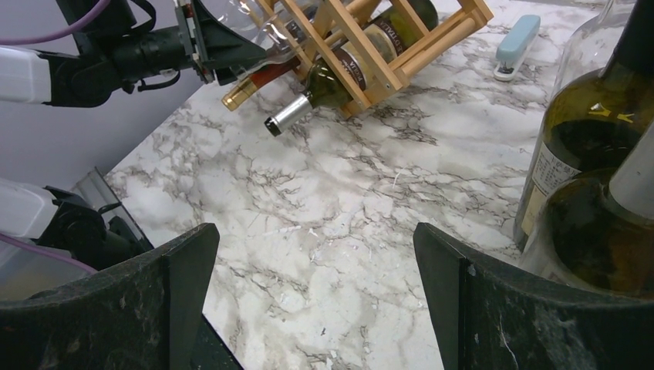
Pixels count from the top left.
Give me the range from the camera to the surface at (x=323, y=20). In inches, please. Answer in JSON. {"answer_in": 14.8}
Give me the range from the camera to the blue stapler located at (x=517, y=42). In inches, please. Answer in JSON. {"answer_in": 17.8}
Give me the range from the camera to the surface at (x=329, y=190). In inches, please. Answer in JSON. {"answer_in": 19.0}
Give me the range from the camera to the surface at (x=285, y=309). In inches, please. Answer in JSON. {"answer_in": 16.1}
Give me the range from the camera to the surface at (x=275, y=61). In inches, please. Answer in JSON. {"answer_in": 20.8}
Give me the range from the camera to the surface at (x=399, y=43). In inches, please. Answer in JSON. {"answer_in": 18.3}
